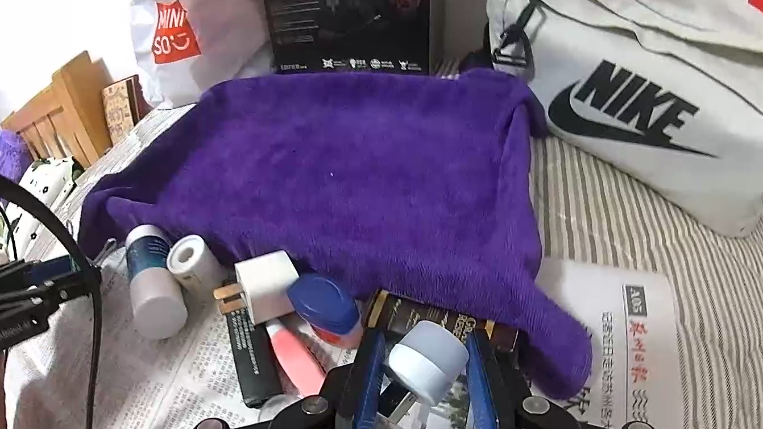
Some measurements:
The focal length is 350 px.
the pale blue lid at (430,361) distance from the blue domed cap at (324,304) (cm) = 6.5
the grey fabric Nike bag at (674,91) distance from the flat black bar at (253,358) (cm) = 31.1
the white-and-teal bottle at (148,279) distance from the white boxy plug adapter at (262,287) (cm) = 8.1
the pink tube at (299,355) distance from the small white roll at (191,262) (cm) = 8.6
the pale blue lid aperture needed (cm) = 2.2
